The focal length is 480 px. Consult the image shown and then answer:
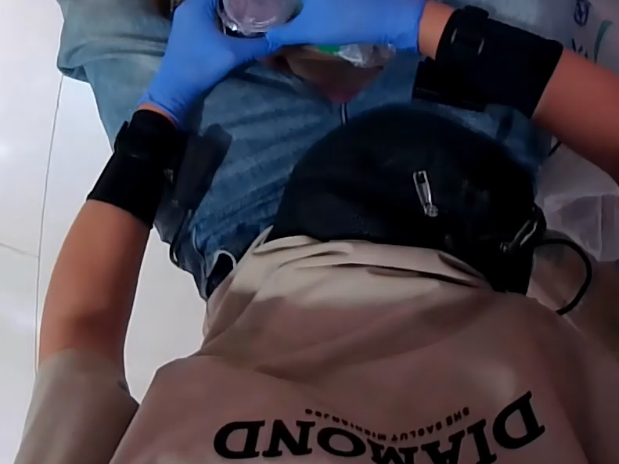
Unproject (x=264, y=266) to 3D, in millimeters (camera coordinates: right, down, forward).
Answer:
(-39, 30, 417)

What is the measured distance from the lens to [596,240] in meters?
0.536

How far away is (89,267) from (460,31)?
368 millimetres

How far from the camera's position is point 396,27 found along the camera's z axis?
1.219ft

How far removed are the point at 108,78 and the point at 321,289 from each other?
36.1 cm

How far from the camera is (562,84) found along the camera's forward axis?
1.065 feet

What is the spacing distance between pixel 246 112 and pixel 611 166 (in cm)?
36.2

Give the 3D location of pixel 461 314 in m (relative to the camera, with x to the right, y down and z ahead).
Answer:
(0.113, 0.063, 0.342)

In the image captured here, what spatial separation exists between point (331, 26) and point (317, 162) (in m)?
0.120

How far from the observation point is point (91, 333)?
0.368 meters

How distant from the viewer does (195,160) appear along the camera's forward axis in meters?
0.461

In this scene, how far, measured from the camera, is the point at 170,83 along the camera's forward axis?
450 mm

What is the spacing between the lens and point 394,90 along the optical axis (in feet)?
1.575

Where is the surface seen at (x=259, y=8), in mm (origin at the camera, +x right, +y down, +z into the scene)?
(-49, -232, 462)

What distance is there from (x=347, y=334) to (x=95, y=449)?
0.194 metres

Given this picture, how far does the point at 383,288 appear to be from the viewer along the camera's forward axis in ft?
1.170

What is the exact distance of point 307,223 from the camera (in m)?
0.399
